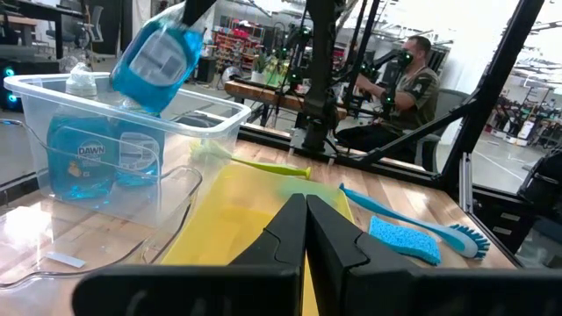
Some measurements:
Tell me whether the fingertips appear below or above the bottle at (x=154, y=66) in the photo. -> The fingertips appear below the bottle at (x=154, y=66) in the photo.
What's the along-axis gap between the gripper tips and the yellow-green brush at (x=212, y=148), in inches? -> The yellow-green brush at (x=212, y=148) is 9.7 inches ahead.
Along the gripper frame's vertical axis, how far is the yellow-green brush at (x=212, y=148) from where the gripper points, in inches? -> The up/down offset of the yellow-green brush at (x=212, y=148) from the tool axis, in the gripper's own frame, is 2.1 inches down.
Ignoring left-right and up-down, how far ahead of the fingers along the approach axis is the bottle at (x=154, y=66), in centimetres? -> 25.5 centimetres in the pointing direction.
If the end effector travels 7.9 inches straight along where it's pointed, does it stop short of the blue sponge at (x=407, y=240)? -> Yes
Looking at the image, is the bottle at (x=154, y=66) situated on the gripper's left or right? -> left
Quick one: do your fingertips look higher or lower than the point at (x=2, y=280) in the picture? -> In the picture, the fingertips appear higher than the point at (x=2, y=280).
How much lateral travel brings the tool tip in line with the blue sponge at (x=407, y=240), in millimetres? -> 180 millimetres to the right to line up with the blue sponge at (x=407, y=240).
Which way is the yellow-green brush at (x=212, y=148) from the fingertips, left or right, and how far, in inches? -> About 4.0 inches to the left, I think.
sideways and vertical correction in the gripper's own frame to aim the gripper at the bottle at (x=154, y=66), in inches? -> The alignment correction needed for the bottle at (x=154, y=66) in the gripper's frame is 6.4 inches to the left and 1.8 inches up.
